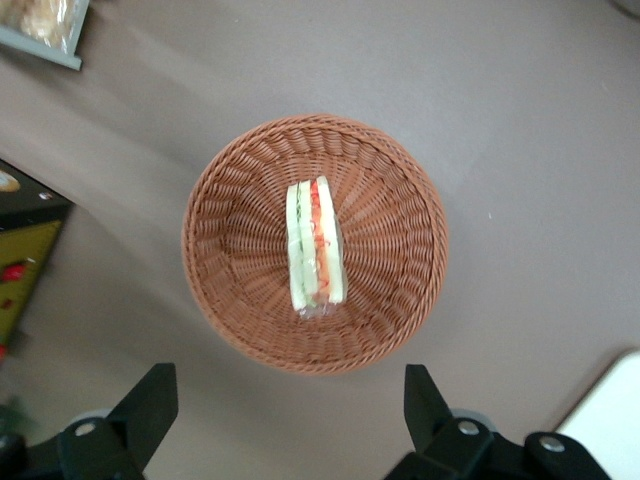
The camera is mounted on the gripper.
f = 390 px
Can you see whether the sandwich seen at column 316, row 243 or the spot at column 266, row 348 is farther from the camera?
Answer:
spot at column 266, row 348
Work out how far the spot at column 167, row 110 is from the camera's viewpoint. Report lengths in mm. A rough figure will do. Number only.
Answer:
453
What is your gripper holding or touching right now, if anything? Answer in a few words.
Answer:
Nothing; it is empty.
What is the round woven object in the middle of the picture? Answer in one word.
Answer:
Basket
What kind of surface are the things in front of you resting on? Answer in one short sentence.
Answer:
They are on a plain, smooth grey surface.
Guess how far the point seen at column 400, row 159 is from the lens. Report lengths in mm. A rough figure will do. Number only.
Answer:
397
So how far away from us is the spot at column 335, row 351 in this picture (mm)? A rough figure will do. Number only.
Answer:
466
